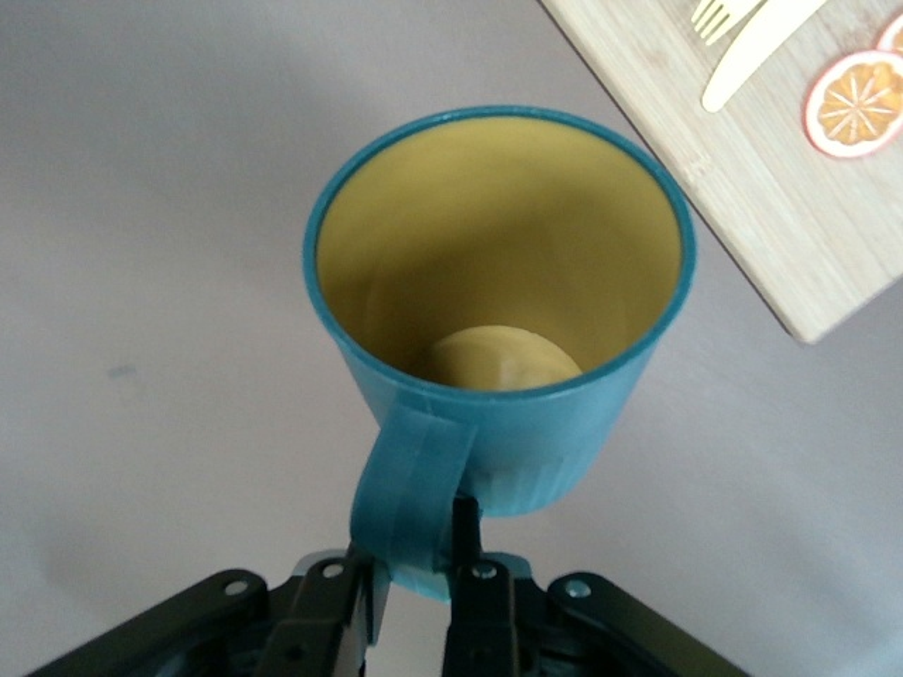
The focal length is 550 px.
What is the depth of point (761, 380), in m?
0.387
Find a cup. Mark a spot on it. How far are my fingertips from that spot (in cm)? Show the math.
Where the fingertips would meet: pixel (421, 551), depth ≈ 16.4 cm
Cup: pixel (500, 253), depth ≈ 17.3 cm
Ahead = object depth - fingertip depth = 17.3 - 16.4 = 0.9 cm
Right of the fingertips ≈ 2.4 cm
Down from the fingertips ≈ -9.1 cm
Distance = √(ahead² + right² + down²) = √(0.9² + 2.4² + (-9.1)²) = 9.5 cm
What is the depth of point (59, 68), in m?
0.322
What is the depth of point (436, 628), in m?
0.435
